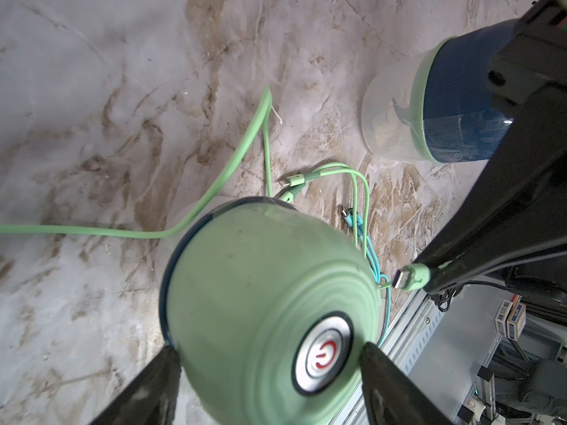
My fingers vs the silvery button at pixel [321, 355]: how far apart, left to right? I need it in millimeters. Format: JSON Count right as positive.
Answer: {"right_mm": 17}
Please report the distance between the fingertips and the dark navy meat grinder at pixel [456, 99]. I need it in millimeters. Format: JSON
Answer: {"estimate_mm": 191}
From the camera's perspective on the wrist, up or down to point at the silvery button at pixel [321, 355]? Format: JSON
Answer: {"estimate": "up"}
